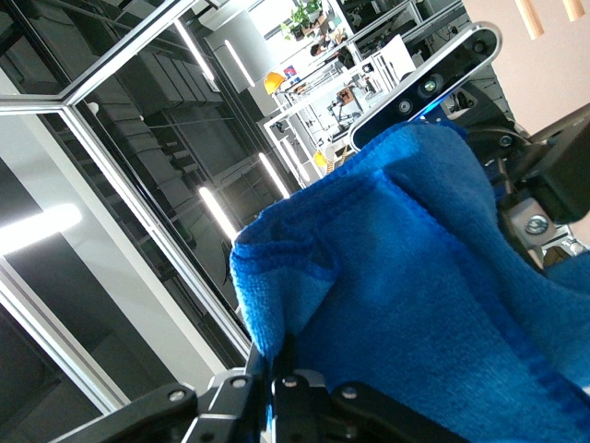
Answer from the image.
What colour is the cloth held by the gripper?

Bright blue

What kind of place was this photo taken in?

It is an indoor office or lab space with glass panels and desks in the background.

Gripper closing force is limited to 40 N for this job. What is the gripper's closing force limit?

40 N

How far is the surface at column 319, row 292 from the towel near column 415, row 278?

3.9 cm

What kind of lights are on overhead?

Long white tube-style lights

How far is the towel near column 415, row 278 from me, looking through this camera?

14.4 cm

